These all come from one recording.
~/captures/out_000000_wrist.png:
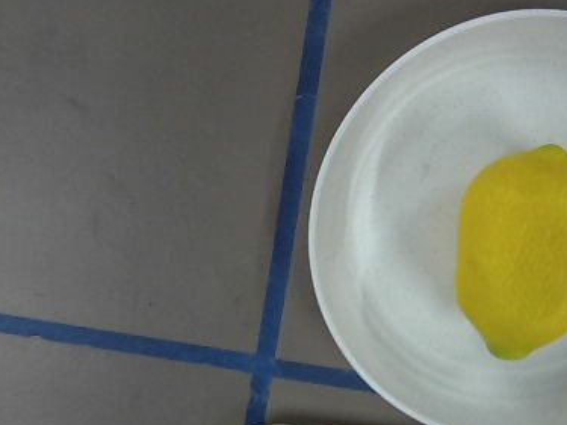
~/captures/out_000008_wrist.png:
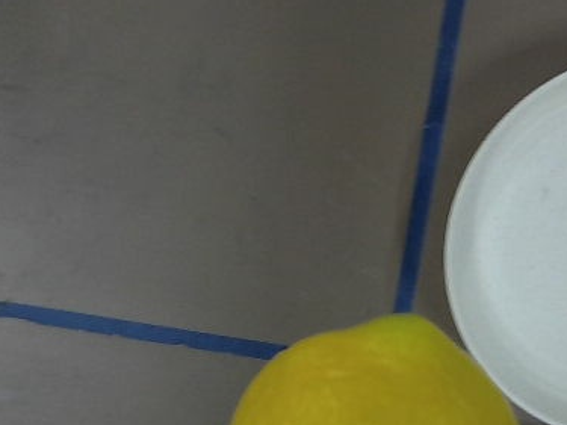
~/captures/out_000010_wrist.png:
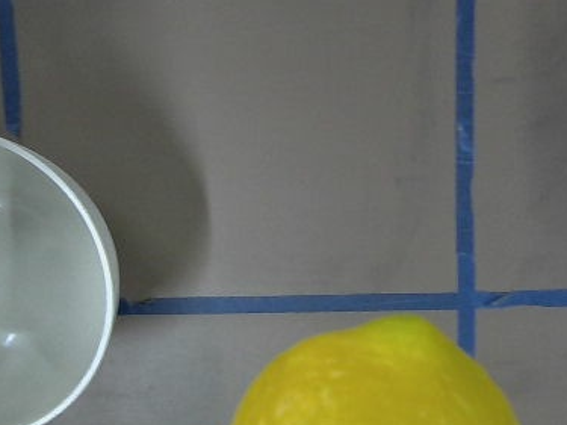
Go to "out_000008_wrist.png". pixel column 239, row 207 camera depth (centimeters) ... 37.5
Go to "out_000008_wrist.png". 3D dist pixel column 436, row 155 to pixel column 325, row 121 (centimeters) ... 6.0
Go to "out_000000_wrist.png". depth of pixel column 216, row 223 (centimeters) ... 34.7
